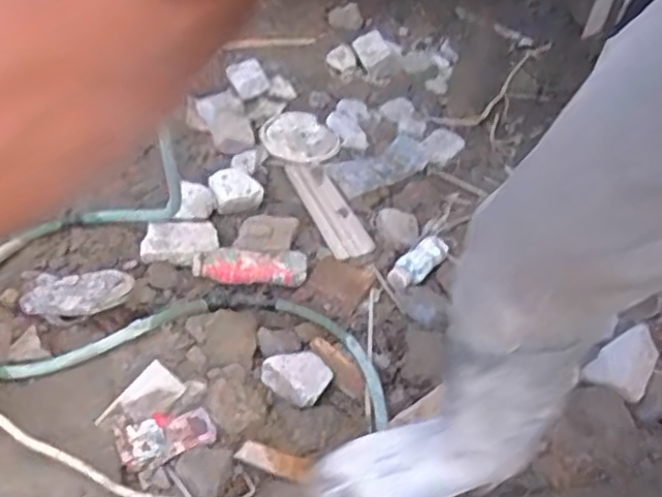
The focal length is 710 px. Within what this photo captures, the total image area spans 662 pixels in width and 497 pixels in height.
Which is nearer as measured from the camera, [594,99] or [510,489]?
[594,99]

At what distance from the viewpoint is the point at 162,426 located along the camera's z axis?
99.7cm

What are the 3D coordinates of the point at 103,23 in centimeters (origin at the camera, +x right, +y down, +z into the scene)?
(-8.3, -8.2, 26.0)

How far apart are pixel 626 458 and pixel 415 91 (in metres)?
1.012

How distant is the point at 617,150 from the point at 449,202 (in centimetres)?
97.8

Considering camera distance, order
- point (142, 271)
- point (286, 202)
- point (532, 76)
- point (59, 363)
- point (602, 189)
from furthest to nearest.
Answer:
1. point (532, 76)
2. point (286, 202)
3. point (142, 271)
4. point (59, 363)
5. point (602, 189)

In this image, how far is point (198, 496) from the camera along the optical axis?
91.3 cm

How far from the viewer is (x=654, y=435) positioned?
1.070 m

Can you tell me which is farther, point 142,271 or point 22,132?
point 142,271

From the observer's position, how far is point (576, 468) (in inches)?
40.10

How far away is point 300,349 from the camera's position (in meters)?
1.108

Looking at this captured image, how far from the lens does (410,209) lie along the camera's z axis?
1.396 meters

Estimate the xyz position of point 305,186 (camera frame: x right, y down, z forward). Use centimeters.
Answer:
(-5.1, -12.3, 141.7)

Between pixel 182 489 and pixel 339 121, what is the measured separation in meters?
0.918

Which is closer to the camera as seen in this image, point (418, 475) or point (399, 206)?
point (418, 475)

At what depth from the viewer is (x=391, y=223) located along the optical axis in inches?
53.23

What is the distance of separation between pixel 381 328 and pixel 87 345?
0.459m

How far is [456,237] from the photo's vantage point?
134.4cm

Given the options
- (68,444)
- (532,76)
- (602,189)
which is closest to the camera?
(602,189)

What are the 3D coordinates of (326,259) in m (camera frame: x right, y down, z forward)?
(-0.007, 0.020, 1.271)

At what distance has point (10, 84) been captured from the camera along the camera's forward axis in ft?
0.832

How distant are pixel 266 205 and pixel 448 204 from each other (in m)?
0.367

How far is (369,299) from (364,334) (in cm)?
8.0
